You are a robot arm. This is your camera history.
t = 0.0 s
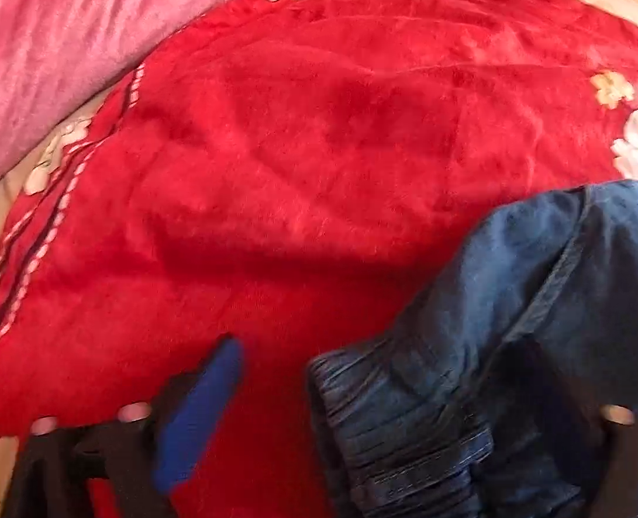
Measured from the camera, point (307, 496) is 95 millimetres away.
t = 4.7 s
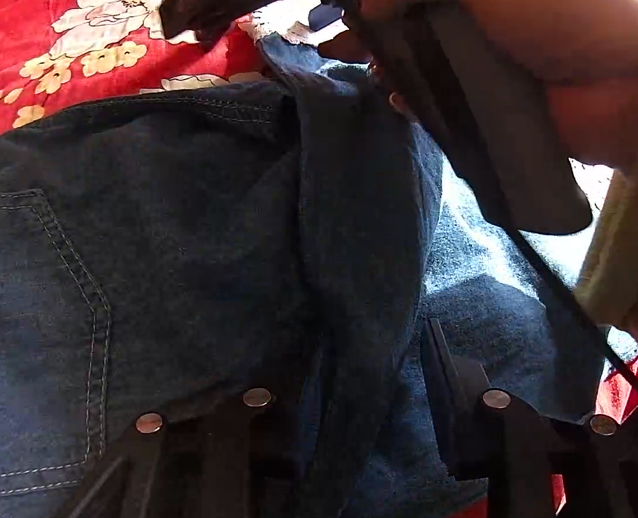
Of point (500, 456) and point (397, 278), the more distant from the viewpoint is point (397, 278).
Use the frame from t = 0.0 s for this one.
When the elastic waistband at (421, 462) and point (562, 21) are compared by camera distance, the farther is point (562, 21).
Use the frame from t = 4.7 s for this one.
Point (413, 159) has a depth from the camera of 125 millimetres.
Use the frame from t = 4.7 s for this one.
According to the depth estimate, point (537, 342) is 132 millimetres from the camera.
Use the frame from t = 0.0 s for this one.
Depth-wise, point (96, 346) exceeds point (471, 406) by 31 millimetres.
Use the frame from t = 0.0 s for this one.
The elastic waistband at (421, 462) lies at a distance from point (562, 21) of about 356 millimetres.
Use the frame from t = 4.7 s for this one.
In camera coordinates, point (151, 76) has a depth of 169 millimetres.
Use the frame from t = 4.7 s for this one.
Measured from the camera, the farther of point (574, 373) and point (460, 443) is point (574, 373).
